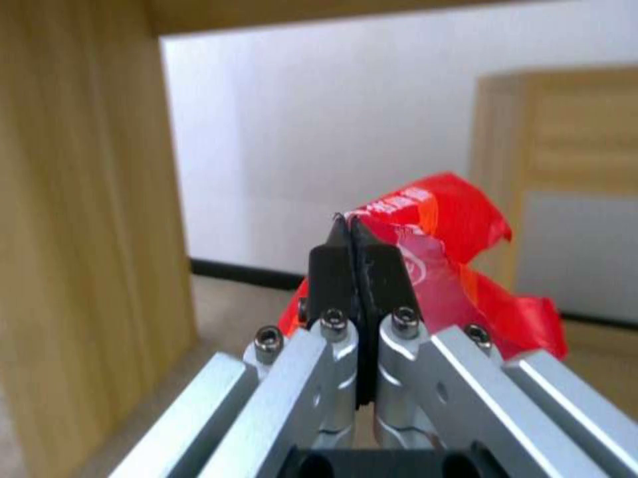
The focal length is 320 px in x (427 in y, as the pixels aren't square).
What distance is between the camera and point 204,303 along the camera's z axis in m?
0.467

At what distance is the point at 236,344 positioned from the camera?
0.415 m
